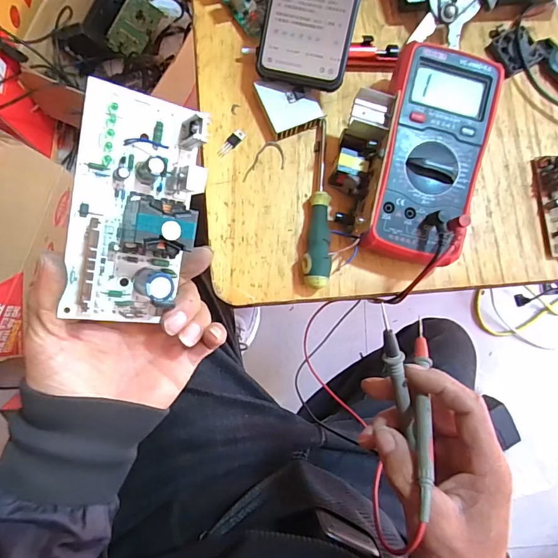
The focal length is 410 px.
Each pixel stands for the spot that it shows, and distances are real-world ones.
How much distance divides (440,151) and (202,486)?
15.04 inches

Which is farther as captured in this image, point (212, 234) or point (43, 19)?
point (43, 19)

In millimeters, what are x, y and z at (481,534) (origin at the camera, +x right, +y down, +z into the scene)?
(124, 157, 249)

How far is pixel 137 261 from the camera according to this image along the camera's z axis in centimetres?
27.2

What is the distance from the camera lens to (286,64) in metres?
0.357

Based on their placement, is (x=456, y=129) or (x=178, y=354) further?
(x=456, y=129)

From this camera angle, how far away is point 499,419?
0.876m

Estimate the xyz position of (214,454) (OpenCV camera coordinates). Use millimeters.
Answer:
(-66, 179, 417)

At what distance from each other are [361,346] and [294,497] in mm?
568

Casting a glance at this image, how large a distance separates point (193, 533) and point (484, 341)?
0.814m

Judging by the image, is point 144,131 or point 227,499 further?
point 227,499

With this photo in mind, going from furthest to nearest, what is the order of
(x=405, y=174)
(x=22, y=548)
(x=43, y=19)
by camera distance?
1. (x=43, y=19)
2. (x=405, y=174)
3. (x=22, y=548)

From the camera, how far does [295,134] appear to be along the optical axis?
1.245 ft

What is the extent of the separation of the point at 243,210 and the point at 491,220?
235 millimetres

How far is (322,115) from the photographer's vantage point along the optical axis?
1.206 ft

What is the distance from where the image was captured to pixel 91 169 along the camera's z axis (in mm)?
250

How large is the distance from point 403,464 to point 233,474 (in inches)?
8.38

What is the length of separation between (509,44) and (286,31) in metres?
0.223

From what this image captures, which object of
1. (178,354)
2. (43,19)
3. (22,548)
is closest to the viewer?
(22,548)

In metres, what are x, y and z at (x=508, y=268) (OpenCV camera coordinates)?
(0.215, -0.010, 0.381)

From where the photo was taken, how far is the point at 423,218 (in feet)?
1.114

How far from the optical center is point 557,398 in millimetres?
976

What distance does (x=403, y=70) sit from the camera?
342 mm
